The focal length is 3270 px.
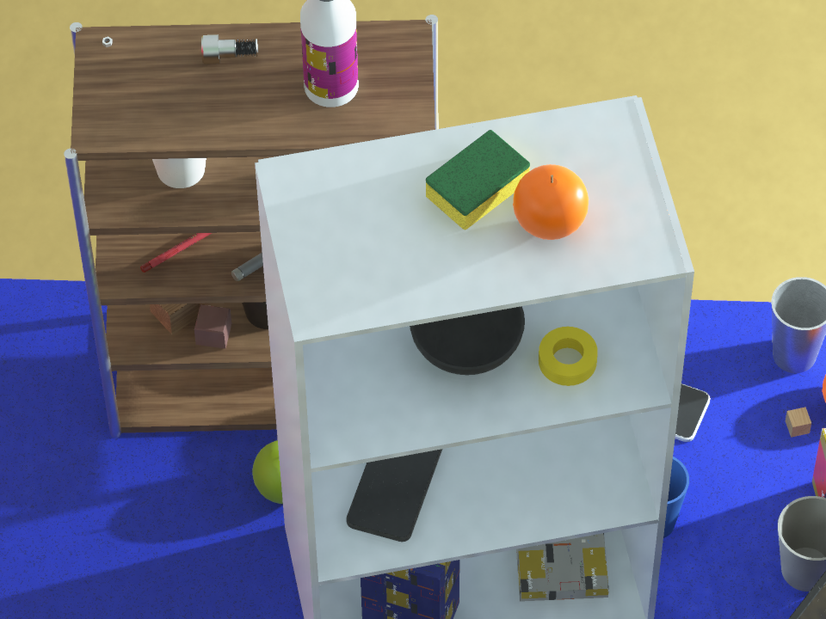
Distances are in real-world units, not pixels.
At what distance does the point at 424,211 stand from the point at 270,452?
69.9 centimetres

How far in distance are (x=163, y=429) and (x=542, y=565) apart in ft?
1.603

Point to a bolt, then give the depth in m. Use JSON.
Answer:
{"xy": [224, 48], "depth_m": 3.463}

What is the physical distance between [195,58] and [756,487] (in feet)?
2.872

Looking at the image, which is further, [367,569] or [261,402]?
[261,402]

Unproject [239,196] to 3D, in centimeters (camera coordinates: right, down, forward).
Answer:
(-18.9, -12.3, 355.7)

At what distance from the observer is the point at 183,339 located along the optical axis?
3787mm

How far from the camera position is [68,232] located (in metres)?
4.998

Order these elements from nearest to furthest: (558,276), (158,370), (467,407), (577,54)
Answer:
(558,276), (467,407), (158,370), (577,54)

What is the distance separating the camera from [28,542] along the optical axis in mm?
3816

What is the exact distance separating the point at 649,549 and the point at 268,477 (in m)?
0.464

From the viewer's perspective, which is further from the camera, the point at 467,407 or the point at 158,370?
the point at 158,370

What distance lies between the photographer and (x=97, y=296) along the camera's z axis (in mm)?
3639

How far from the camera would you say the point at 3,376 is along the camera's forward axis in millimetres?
3940

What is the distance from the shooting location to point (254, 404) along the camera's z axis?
3.901m

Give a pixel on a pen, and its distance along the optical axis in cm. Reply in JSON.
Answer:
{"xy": [173, 251], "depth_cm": 367.7}

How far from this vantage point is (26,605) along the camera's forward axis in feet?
12.368

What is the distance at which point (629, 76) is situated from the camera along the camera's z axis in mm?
5154

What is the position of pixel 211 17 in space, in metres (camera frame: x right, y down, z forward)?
(-0.323, -0.467, 5.224)
